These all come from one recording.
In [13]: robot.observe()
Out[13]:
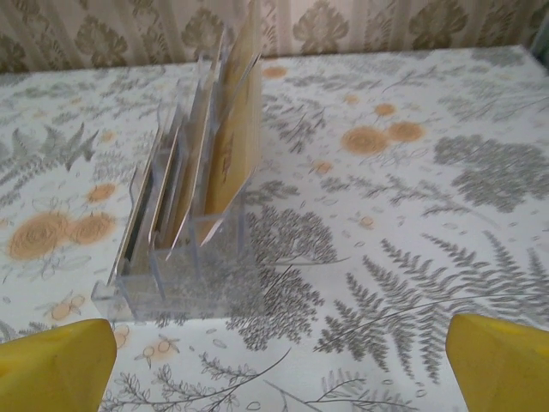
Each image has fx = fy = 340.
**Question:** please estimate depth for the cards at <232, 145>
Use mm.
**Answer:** It's roughly 159 mm from the lens.

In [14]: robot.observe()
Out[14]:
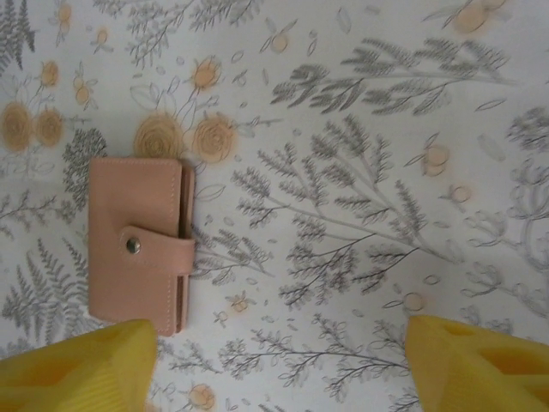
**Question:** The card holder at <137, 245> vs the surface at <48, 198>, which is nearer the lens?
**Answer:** Closer: the card holder at <137, 245>

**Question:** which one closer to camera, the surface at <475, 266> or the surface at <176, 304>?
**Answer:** The surface at <475, 266> is the nearer one.

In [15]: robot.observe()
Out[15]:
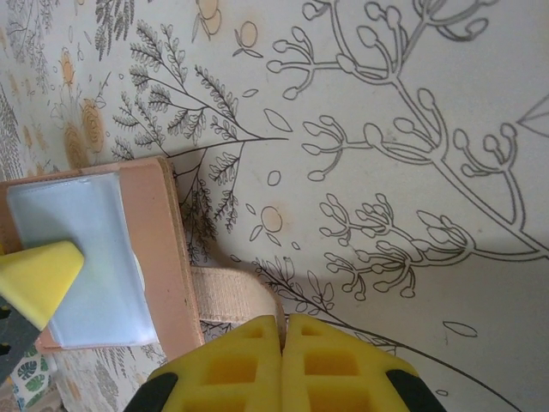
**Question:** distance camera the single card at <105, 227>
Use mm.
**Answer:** Maybe 166 mm.

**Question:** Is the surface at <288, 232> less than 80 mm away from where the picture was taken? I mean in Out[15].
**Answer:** No.

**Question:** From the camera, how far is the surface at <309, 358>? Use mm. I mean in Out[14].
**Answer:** The camera is 182 mm from the surface at <309, 358>.

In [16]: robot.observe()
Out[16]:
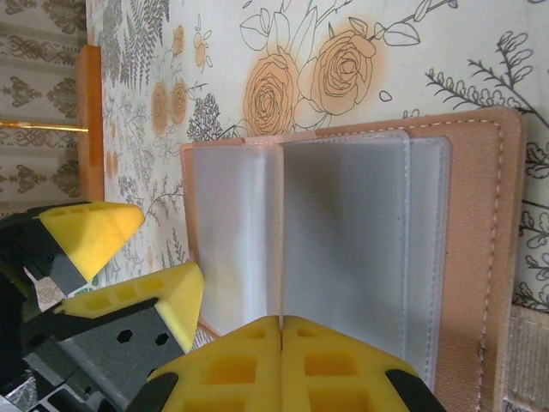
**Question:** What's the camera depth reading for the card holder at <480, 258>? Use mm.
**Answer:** Roughly 75 mm from the viewpoint.

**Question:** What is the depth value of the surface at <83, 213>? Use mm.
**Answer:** I'd estimate 227 mm.

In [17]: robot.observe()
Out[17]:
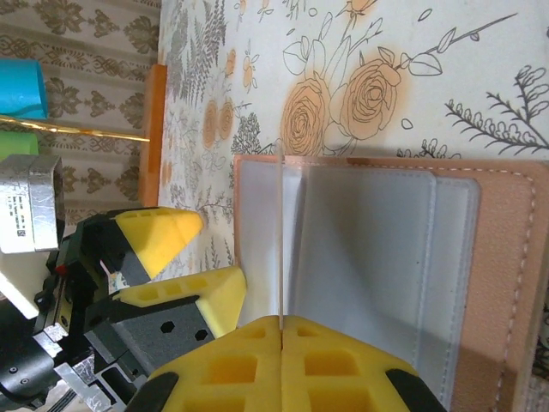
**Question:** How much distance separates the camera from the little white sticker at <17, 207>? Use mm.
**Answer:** Roughly 147 mm from the viewpoint.

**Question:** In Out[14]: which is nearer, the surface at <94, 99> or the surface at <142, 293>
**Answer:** The surface at <142, 293> is in front.

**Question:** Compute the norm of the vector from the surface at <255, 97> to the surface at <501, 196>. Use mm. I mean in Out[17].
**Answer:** It's about 149 mm.

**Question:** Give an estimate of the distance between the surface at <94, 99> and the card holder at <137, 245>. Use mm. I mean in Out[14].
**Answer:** It comes to 114 mm.

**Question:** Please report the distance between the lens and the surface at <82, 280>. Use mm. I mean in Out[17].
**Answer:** 197 mm.

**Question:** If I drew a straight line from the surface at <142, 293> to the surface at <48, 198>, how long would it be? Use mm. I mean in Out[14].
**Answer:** That's roughly 126 mm.

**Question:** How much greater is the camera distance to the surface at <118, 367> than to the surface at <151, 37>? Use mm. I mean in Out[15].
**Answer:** Close to 151 mm.

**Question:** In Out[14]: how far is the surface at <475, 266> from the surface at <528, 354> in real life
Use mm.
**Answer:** It's about 88 mm.

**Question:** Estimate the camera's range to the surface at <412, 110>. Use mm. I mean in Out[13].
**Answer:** It's about 331 mm away.

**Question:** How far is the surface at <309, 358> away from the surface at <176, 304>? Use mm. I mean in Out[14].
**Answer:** Roughly 81 mm.

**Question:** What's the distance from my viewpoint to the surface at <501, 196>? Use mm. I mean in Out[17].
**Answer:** Depth: 73 mm.

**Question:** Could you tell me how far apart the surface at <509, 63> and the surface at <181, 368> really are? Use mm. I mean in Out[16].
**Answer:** The distance is about 93 mm.

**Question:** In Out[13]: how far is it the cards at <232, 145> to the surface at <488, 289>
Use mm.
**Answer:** They're about 178 mm apart.

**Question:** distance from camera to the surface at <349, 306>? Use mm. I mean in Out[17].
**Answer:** About 114 mm from the camera.

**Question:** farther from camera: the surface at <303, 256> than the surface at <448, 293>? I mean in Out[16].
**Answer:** Yes.

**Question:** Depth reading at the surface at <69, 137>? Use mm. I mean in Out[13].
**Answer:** Estimated at 341 mm.

